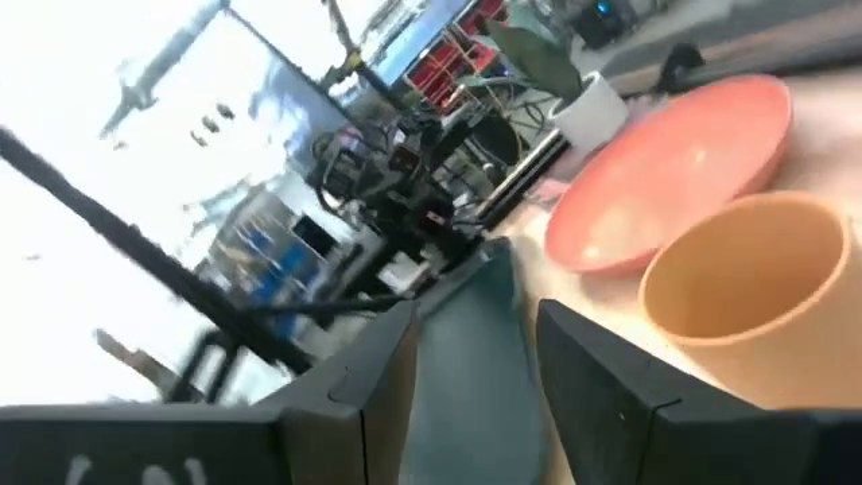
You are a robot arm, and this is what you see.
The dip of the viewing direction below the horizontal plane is 13°.
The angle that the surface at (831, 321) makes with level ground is 85°.
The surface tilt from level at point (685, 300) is 81°.
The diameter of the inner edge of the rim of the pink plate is 23 centimetres.
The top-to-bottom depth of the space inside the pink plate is 3 centimetres.
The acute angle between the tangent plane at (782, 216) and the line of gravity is 15°.
